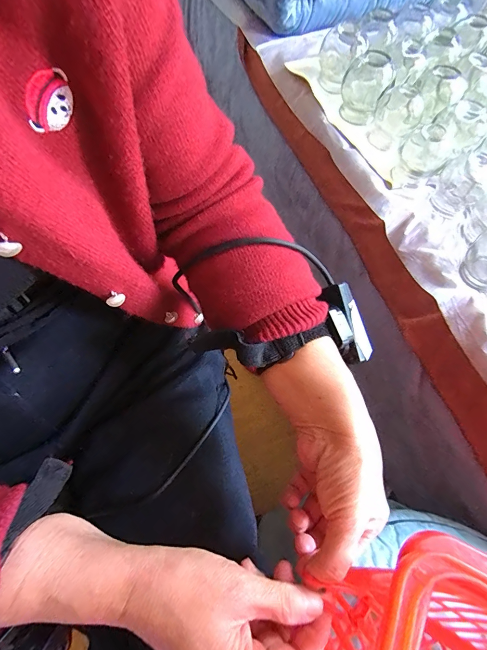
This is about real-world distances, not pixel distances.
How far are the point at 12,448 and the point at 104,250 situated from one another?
8.31 inches

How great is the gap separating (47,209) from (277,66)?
55.5 centimetres

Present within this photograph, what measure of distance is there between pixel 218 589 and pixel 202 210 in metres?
0.254

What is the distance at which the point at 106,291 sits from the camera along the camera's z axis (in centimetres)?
24.1

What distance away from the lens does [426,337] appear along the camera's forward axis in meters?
0.425

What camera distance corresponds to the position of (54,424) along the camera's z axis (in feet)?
1.006

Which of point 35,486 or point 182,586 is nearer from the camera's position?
point 182,586

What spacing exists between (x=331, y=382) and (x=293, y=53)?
57.8cm

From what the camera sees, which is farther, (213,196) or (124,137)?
(213,196)

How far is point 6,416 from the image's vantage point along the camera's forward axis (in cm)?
28.0

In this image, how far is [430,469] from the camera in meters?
0.453

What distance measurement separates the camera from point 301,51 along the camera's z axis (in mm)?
556

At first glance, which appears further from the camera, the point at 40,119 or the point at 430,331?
the point at 430,331

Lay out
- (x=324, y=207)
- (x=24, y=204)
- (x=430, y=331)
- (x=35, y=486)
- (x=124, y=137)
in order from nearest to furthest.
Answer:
(x=24, y=204)
(x=124, y=137)
(x=35, y=486)
(x=430, y=331)
(x=324, y=207)

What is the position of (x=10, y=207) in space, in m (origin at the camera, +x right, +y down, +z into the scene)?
(-0.107, -0.054, 0.154)

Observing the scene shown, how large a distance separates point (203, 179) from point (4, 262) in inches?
5.40

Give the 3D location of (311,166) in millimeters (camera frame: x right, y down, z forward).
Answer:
(108, -252, 532)

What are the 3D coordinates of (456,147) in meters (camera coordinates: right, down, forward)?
(0.275, -0.228, 0.431)

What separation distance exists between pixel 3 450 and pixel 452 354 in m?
0.480

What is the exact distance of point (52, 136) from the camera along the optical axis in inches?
7.24

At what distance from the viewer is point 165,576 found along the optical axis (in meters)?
0.201

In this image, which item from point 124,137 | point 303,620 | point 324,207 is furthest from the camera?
point 324,207

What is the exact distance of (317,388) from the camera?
0.815ft
